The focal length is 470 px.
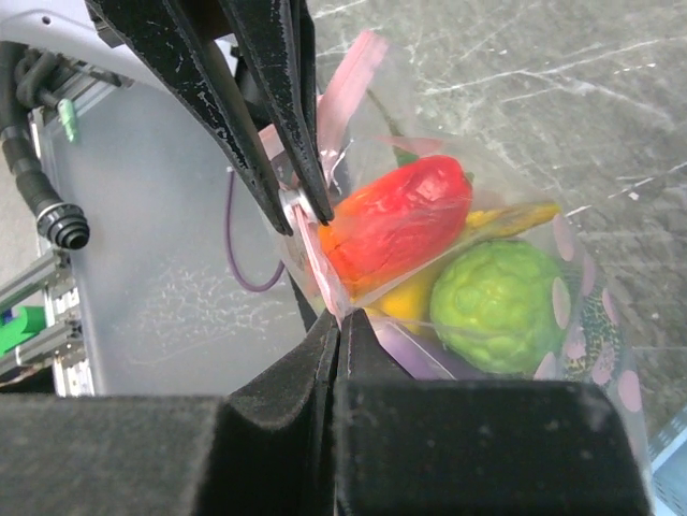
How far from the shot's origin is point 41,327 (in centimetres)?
82.0

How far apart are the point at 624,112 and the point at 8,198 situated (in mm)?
2862

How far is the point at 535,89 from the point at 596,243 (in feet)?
0.57

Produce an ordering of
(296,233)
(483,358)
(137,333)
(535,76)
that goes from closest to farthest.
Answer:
(296,233), (483,358), (535,76), (137,333)

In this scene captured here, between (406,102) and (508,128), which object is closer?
(508,128)

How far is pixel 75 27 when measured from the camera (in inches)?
15.16

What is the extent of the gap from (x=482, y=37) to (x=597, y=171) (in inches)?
7.81

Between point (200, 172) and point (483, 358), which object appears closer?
point (483, 358)

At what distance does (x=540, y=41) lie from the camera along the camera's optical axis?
479 mm

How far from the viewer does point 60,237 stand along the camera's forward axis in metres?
0.73

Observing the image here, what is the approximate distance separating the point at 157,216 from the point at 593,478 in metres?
0.74

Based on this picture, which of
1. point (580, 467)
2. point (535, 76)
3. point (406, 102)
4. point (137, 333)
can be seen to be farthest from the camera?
point (137, 333)

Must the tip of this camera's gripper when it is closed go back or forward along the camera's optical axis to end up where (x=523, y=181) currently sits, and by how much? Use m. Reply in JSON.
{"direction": "forward", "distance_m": 0.311}

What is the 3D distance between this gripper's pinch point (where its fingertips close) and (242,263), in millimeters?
485

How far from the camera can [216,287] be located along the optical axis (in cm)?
63.2

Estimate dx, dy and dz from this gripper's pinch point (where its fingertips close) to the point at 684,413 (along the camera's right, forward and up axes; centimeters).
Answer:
(26.8, 20.3, -10.4)

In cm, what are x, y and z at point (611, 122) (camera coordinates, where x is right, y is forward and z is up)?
(26.1, 43.8, 13.2)

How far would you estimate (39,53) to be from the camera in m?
0.85

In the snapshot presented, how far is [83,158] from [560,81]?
74.2 cm

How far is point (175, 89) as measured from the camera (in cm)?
13.4

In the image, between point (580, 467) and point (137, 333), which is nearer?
point (580, 467)

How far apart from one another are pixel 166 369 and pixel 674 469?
1.952 feet

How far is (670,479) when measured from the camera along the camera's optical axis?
1.248 ft

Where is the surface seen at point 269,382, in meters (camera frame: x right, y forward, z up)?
(-0.013, 0.086, -0.023)

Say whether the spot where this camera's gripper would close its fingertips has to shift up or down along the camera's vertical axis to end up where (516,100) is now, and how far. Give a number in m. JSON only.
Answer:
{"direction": "up", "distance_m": 0.184}

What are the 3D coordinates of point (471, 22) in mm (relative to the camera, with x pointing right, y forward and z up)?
(145, 516, 266)

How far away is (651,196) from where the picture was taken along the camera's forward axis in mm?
415
